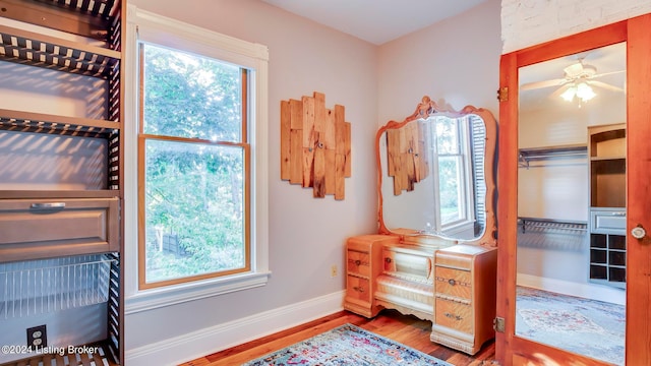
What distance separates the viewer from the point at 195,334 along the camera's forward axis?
233cm

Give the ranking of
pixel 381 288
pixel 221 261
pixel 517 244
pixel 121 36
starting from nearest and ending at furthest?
1. pixel 121 36
2. pixel 517 244
3. pixel 221 261
4. pixel 381 288

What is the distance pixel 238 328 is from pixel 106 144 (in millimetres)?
1555

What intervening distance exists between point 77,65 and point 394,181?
2617 mm

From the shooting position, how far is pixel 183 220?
92.3 inches

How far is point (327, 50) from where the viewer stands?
314 cm

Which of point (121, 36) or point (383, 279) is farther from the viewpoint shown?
point (383, 279)

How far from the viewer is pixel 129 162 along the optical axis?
2.08m

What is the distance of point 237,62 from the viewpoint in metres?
2.51

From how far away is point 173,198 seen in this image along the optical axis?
2.30m

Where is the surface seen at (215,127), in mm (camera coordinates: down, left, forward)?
(-408, 812, 2496)

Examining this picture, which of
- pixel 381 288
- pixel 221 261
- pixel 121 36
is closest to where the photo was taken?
pixel 121 36

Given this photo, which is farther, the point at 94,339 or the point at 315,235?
the point at 315,235

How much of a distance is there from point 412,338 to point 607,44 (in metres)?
2.26

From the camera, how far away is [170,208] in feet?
7.50

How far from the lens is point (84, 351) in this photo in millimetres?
1701

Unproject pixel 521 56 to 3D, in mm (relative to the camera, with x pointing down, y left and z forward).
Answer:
(-794, -1227, 2127)

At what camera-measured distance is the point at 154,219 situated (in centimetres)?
222

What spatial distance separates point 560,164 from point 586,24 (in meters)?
0.79

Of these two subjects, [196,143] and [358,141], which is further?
[358,141]

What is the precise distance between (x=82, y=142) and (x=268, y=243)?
4.59 ft

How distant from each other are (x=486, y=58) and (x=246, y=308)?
2741 mm

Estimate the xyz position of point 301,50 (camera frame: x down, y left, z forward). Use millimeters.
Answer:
(-1150, 207, 2941)
